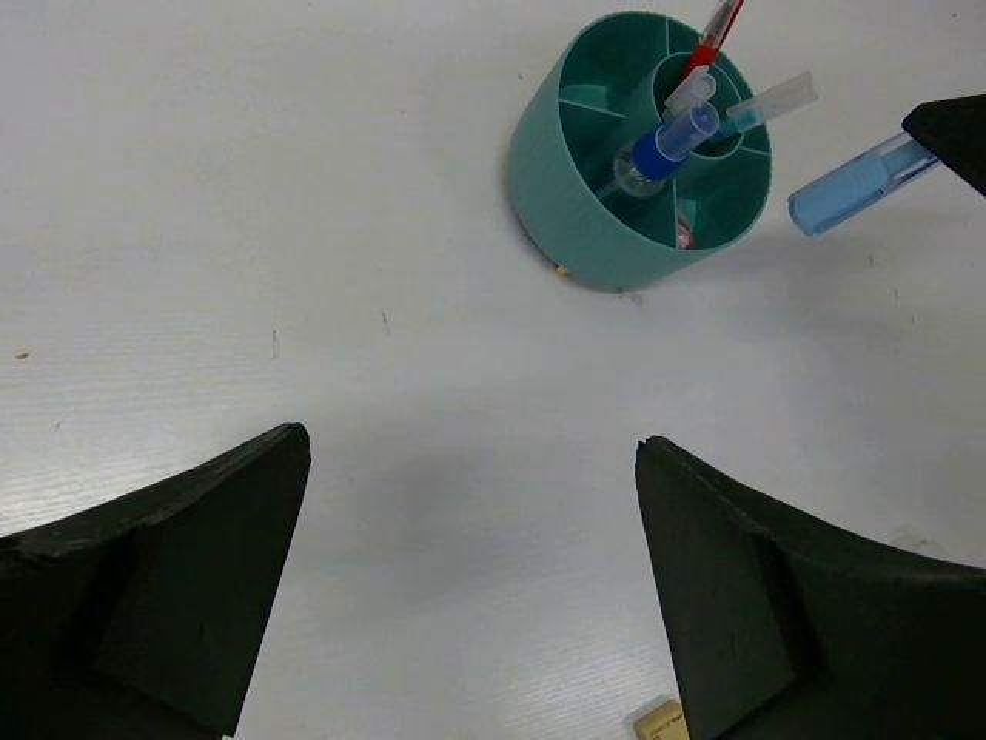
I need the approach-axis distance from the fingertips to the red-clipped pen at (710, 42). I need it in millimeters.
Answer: 254 mm
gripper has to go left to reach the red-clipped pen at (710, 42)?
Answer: no
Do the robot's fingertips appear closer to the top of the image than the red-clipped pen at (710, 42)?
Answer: no
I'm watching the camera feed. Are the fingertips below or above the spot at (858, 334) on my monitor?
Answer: below
